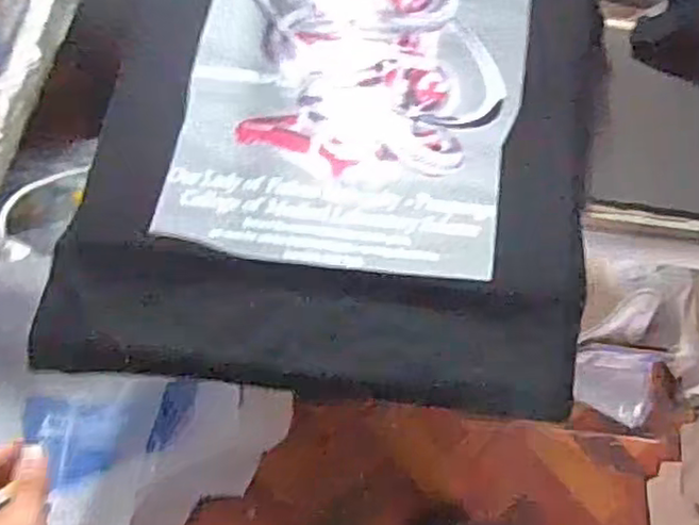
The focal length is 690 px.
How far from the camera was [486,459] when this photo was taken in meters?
1.489

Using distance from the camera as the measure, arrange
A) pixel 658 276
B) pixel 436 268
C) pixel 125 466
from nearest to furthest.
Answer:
pixel 436 268 → pixel 125 466 → pixel 658 276

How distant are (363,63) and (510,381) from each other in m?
0.326

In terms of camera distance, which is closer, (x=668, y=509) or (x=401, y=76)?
(x=401, y=76)

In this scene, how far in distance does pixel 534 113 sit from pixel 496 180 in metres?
0.079

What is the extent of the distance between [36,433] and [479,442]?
903 millimetres

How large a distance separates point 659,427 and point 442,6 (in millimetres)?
1100

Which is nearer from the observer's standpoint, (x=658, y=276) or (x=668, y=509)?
(x=658, y=276)

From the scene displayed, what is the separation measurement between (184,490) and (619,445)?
972 mm

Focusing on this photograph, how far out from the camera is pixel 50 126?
88.9 cm

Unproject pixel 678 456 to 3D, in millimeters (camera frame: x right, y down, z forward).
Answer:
(678, 399, 1384)

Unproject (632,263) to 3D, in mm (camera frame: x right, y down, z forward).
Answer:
(518, 2, 1220)

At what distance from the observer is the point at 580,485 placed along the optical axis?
143.3cm

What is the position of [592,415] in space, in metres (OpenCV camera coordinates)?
(0.520, 0.327, 1.451)

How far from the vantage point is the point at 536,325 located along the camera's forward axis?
0.571 metres

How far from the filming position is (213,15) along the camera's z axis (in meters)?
0.675

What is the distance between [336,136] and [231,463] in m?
0.446

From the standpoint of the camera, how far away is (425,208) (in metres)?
0.593

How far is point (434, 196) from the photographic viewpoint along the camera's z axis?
23.49 inches

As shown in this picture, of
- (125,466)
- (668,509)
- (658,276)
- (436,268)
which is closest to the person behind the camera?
(436,268)

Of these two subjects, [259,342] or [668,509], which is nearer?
[259,342]

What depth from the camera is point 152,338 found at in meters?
0.603

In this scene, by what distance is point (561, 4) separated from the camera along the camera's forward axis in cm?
65.8
